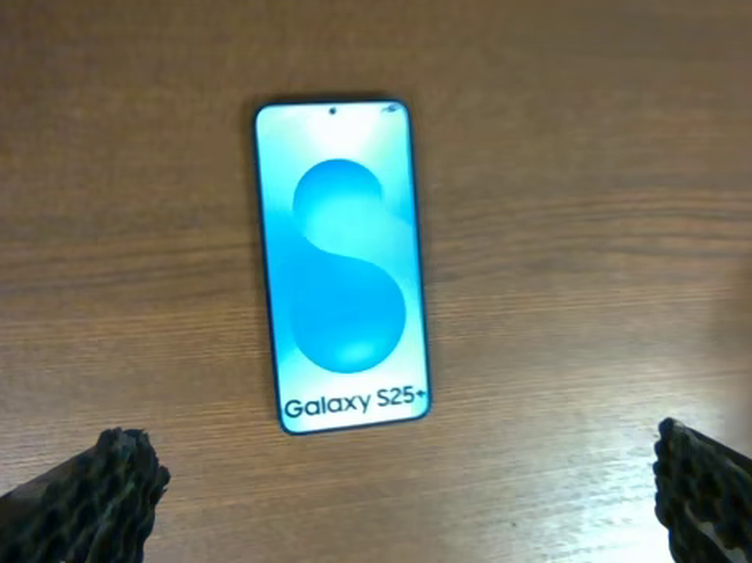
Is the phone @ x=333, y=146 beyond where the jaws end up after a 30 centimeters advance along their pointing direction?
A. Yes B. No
B
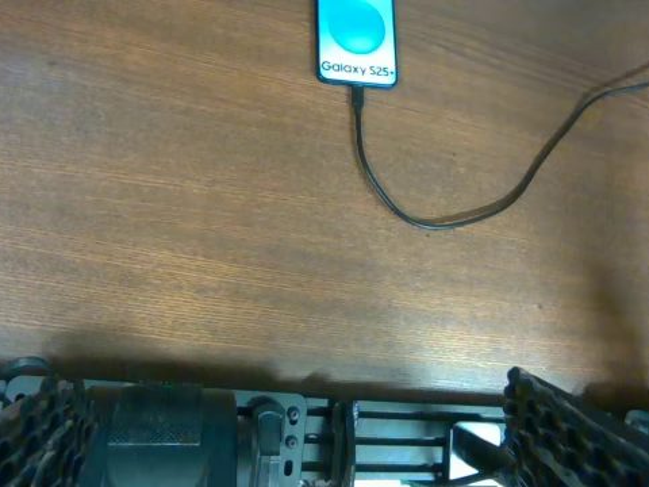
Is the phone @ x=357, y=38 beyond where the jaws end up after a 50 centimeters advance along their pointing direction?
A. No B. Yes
A
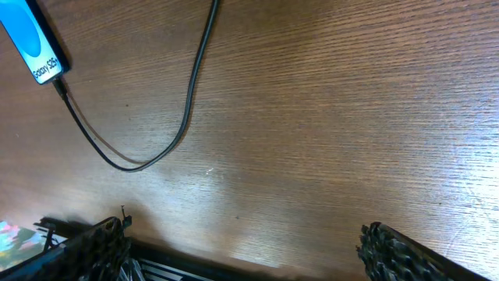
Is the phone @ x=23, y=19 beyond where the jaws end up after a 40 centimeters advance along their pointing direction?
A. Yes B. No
B
